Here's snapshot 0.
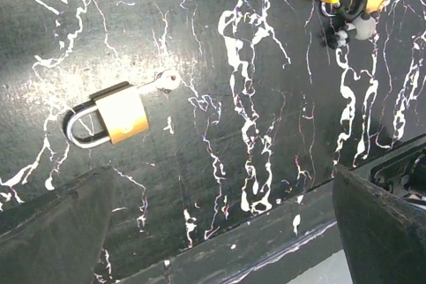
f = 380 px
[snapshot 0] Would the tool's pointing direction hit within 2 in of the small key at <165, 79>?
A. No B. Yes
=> A. No
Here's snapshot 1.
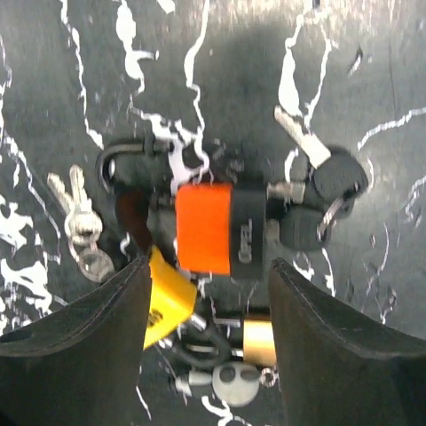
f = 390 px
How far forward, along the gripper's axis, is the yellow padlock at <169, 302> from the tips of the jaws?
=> 0.3 in
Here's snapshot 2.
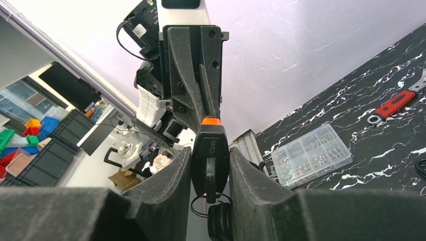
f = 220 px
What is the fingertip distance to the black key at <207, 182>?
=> 1.2 in
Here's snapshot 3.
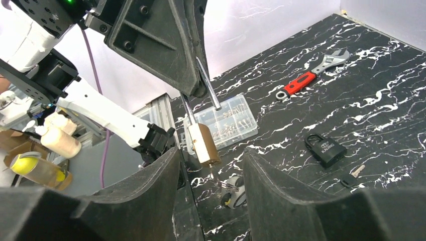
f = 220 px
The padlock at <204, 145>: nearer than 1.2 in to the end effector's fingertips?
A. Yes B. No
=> A. Yes
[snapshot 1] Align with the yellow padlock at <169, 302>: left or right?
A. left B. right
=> A. left
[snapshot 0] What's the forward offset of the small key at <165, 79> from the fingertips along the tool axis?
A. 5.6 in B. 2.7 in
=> A. 5.6 in
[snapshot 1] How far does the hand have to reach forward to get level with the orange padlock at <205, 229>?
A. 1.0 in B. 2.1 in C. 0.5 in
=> A. 1.0 in
